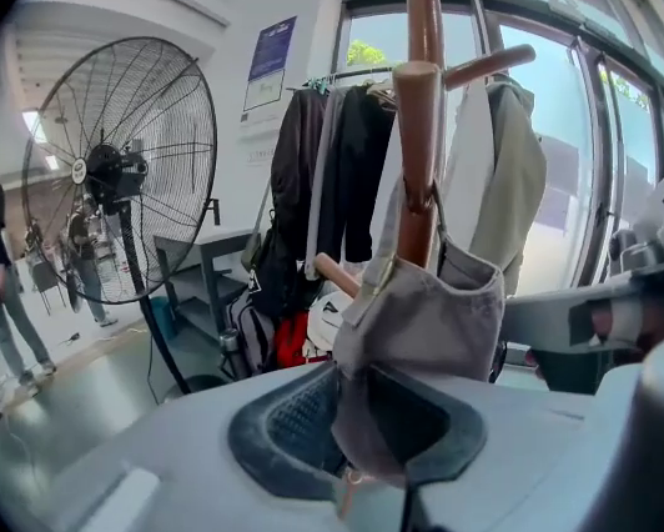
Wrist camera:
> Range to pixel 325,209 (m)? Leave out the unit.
0.564
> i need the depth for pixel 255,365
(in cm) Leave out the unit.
90.9
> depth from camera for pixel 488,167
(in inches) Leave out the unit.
12.9
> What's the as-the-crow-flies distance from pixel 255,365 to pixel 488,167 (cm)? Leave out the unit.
123.4
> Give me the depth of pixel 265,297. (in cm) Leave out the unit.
81.0
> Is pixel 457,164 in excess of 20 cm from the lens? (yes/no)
yes
